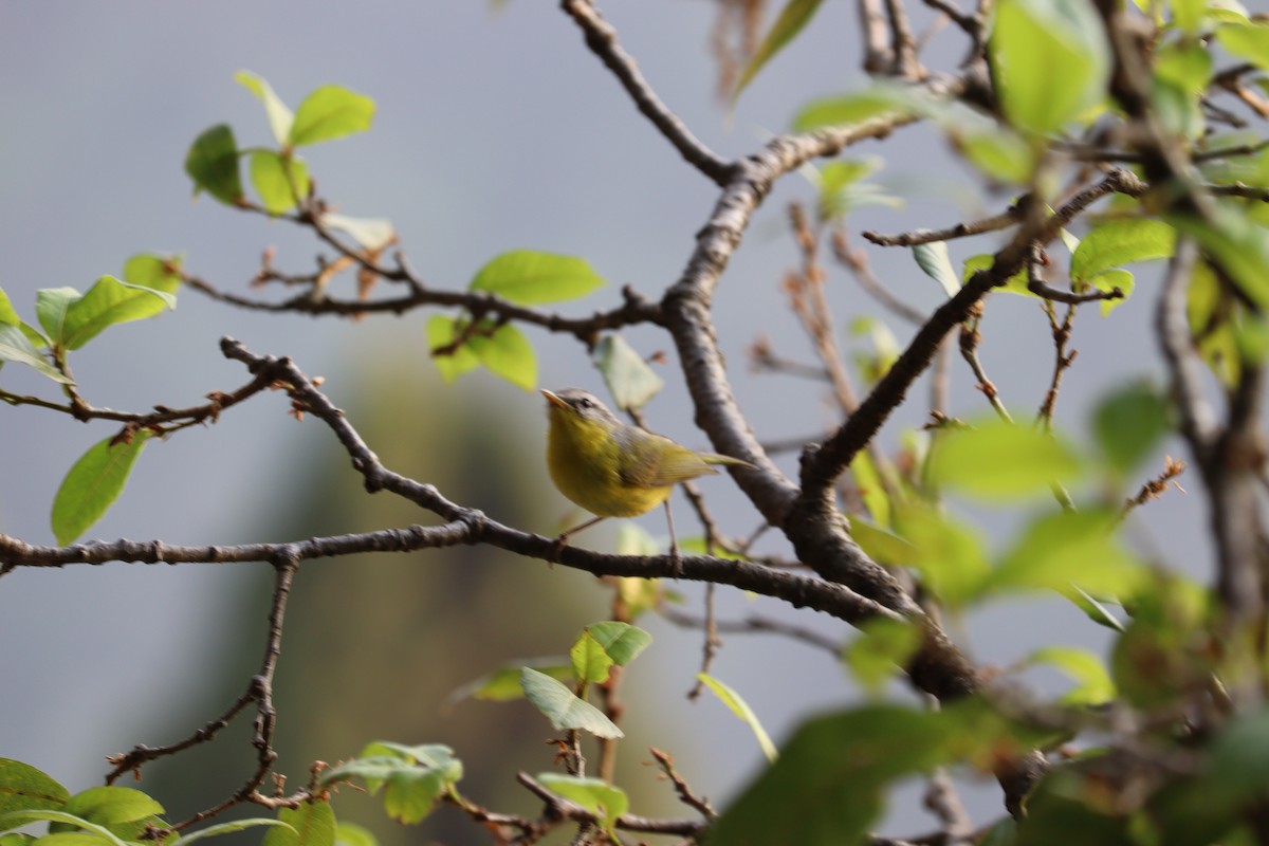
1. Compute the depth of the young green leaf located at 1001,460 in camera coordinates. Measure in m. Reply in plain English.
It's about 0.636 m away.
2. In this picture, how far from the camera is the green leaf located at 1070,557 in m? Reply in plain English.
It's roughly 0.631 m from the lens.
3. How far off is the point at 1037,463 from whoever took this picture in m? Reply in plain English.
Roughly 0.635 m.
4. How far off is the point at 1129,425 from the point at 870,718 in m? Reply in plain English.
They're about 0.152 m apart.
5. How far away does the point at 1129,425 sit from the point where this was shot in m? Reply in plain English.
About 0.631 m from the camera.
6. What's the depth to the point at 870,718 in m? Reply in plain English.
That's 0.666 m.
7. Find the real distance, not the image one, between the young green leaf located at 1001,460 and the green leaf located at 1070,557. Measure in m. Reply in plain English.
They're about 0.044 m apart.
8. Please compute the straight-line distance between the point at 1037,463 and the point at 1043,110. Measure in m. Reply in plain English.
Estimated: 0.138 m.
